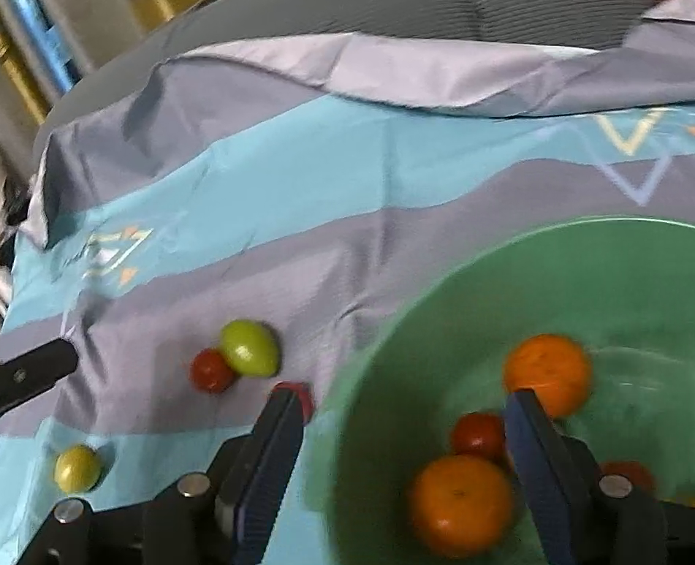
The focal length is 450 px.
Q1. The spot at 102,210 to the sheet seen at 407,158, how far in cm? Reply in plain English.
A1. They're about 52.0 centimeters apart.

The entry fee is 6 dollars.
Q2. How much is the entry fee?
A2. The entry fee is 6 dollars.

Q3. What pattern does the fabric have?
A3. It has wide wavy stripes with a few small triangle outlines.

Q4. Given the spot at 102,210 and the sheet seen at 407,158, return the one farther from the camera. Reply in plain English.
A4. The spot at 102,210, by depth.

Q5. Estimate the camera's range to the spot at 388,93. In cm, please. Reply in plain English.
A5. Roughly 45.5 centimeters from the viewpoint.

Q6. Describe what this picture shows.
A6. Dark gripper fingers reach over a green bowl holding small orange and red round items, with more small round items lying on a striped cloth beside it.

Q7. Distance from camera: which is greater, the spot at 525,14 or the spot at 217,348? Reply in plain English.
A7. The spot at 525,14 lies farther out.

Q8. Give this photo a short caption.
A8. Robot gripper over a green bowl

